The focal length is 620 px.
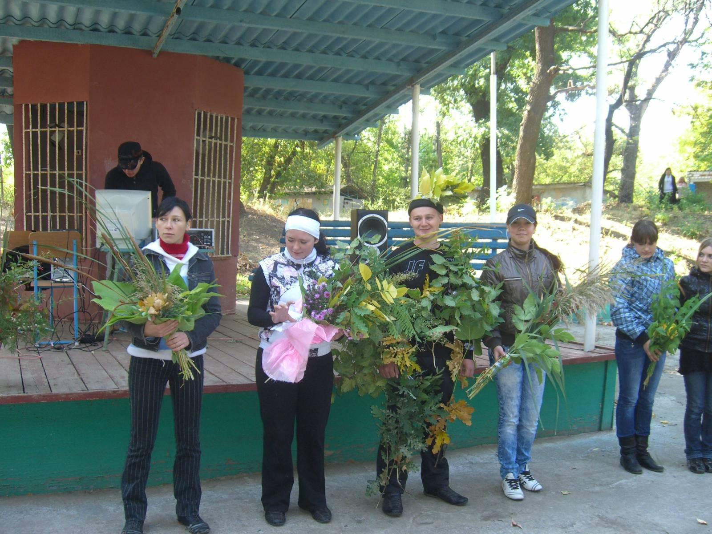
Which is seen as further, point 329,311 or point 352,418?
point 352,418

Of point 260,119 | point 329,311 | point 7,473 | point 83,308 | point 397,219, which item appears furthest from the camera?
point 397,219

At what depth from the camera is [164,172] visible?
608cm

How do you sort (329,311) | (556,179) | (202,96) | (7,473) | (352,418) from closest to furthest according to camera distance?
(329,311) → (7,473) → (352,418) → (202,96) → (556,179)

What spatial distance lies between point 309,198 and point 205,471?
30.8 meters

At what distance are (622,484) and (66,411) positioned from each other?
3.82 metres

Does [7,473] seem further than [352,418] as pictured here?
No

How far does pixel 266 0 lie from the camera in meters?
6.12

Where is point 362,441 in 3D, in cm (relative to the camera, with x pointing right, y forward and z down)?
(5, 475, 133)

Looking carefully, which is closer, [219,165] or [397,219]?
[219,165]

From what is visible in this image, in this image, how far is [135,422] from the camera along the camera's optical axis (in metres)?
3.18

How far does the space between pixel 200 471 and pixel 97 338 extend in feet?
7.24

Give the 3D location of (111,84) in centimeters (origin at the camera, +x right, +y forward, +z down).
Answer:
(-278, 709, -208)

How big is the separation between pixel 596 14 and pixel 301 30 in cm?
1857

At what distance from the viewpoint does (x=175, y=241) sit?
3.27m

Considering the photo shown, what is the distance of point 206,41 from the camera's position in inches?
283

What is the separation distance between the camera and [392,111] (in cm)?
976

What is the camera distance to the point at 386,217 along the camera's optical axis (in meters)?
5.18

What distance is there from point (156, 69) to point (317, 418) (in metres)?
5.41

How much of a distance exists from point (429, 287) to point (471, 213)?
19708 millimetres

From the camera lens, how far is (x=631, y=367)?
4633 mm

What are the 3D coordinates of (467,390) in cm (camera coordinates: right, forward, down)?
(87, 486, 96)

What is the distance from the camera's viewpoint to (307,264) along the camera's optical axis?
137 inches
